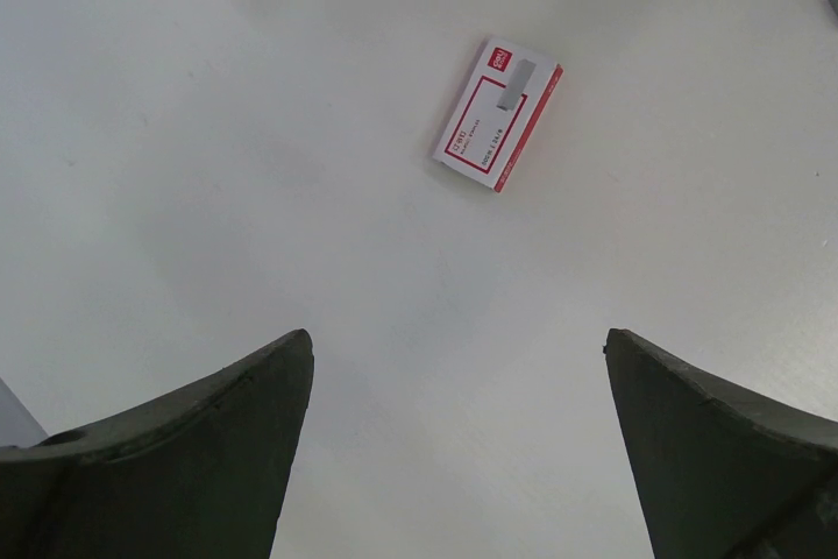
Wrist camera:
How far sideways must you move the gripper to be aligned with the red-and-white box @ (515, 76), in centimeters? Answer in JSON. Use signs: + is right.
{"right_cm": 2.7}
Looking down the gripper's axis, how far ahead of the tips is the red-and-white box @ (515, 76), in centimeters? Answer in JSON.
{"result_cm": 15.6}
